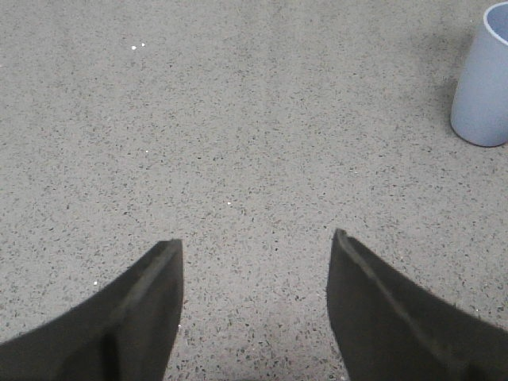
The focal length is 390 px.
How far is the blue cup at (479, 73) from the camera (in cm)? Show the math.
Physical size ≈ 10.6 cm
Edge pixels: (479, 25), (479, 145)
Size in the image = 145 - 25 = 120 px
Depth = focal length × physical size / size in the image = 390 × 10.6 / 120 = 34.5 cm
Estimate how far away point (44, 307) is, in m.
0.272
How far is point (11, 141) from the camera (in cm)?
37.0
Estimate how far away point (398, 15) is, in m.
0.499
